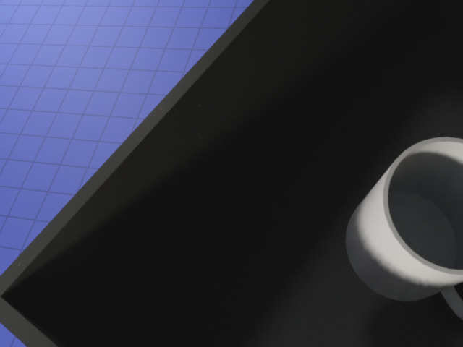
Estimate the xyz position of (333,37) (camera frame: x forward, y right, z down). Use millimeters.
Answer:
(614, 96, -128)

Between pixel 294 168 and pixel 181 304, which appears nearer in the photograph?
pixel 181 304

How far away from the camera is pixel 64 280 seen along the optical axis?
459mm

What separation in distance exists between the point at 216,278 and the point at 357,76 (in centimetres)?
26.2

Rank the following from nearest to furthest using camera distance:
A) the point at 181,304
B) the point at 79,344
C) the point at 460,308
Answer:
the point at 460,308 → the point at 79,344 → the point at 181,304

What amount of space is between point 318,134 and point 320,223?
0.101 metres

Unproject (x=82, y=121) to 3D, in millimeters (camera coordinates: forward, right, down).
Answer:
(789, -181, -63)

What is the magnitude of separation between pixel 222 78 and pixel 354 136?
227 millimetres

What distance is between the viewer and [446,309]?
0.563 m

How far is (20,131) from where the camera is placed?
0.803 m

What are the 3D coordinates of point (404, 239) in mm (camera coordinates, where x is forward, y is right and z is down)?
(502, 133, 51)

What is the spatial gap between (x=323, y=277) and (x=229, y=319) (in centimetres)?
9.6

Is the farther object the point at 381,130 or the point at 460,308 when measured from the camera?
the point at 381,130

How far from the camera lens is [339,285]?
597 millimetres

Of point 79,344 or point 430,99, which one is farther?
point 430,99

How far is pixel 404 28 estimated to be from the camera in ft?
2.423

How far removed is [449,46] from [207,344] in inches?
16.26

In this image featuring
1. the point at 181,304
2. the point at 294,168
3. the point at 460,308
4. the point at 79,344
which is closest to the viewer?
the point at 460,308

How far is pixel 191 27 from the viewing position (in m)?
0.835

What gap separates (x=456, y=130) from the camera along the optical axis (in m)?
0.657

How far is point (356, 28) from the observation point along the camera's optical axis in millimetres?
644

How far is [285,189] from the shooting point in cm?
66.6

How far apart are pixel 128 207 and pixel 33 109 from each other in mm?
396
